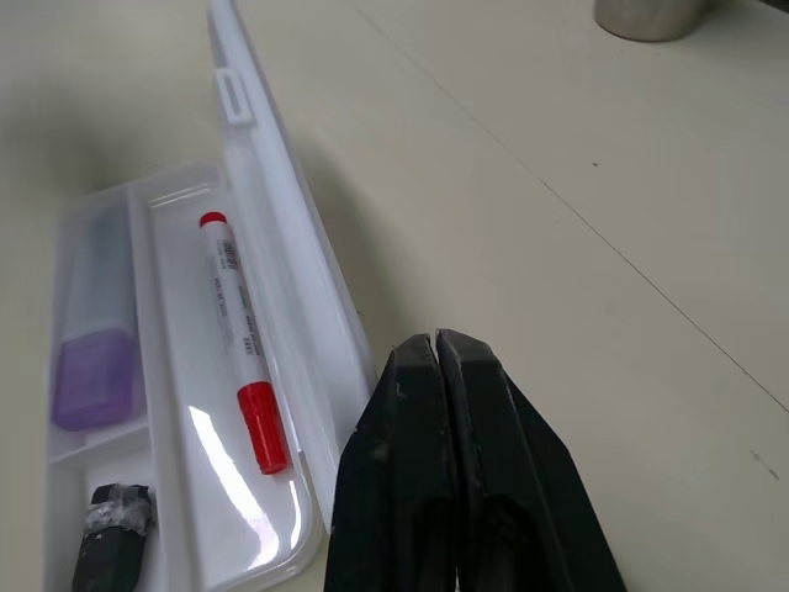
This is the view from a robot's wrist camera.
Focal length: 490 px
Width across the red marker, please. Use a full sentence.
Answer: The red marker has a width of 1.3 centimetres.
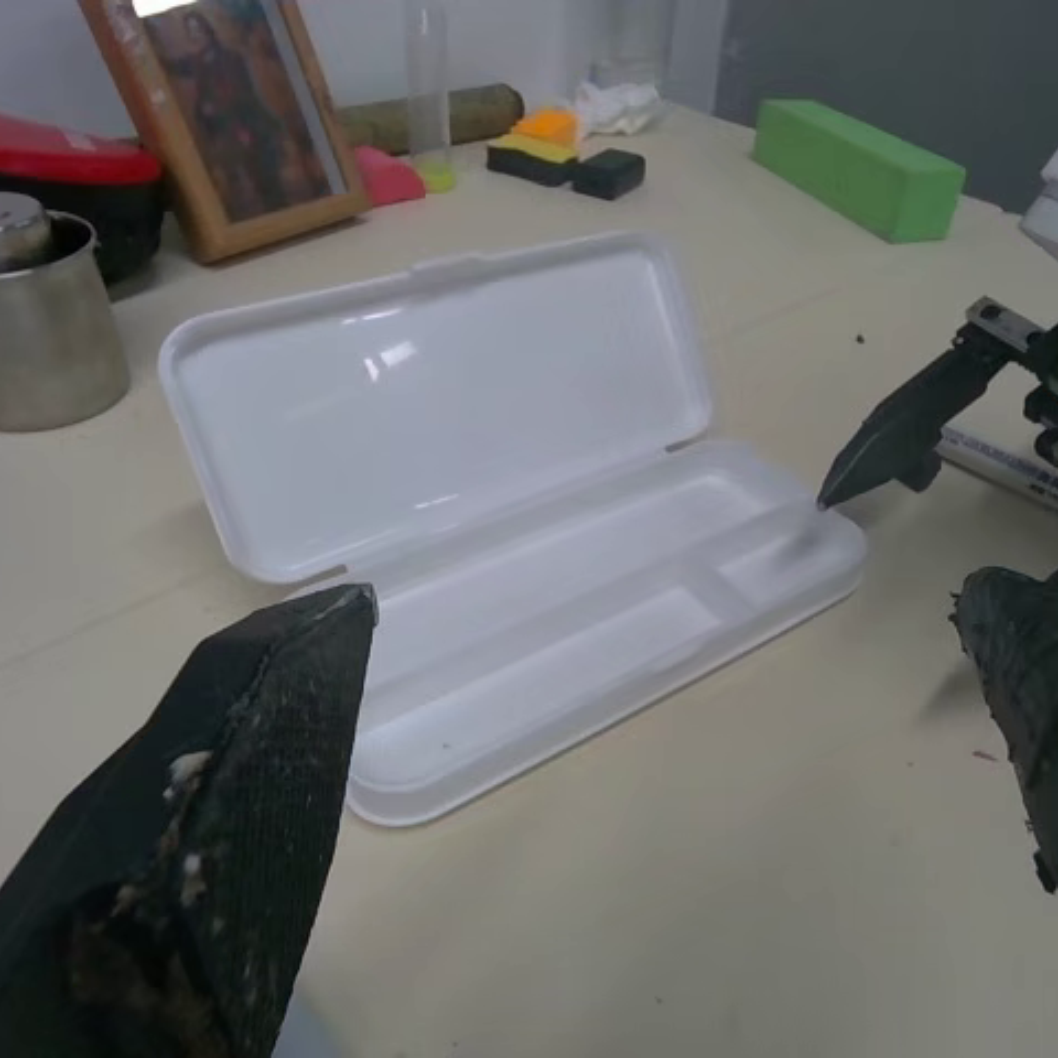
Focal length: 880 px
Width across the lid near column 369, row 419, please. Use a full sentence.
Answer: The lid near column 369, row 419 has a width of 9.4 centimetres.
